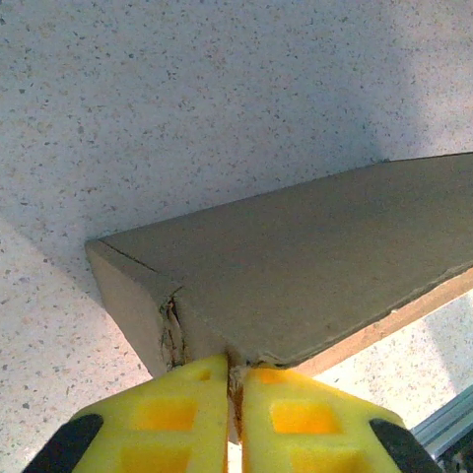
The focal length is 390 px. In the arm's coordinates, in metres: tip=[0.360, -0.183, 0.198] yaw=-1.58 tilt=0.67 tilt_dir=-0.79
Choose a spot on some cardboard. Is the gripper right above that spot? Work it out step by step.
Cardboard: pixel (180, 293)
Where the gripper would land: (181, 340)
Error right in the image: about 0.002 m
Error up in the image: about 0.015 m
Image right, in the arm's axes = (cos(yaw), sin(yaw)) = (cos(-1.58), sin(-1.58)) = (-0.009, -1.000)
Image up, in the arm's axes = (-sin(yaw), cos(yaw)) = (1.000, -0.009)
Move = error right * image right + error up * image up = 0.002 * (-0.009, -1.000) + 0.015 * (1.000, -0.009) = (0.015, -0.002) m
Target = tip + move = (0.360, -0.183) + (0.015, -0.002) = (0.375, -0.185) m
Length of the move = sqrt(0.015^2 + (-0.002)^2) = 0.015 m
Lined up (within 0.02 m)? 0.015 < 0.02, so yes
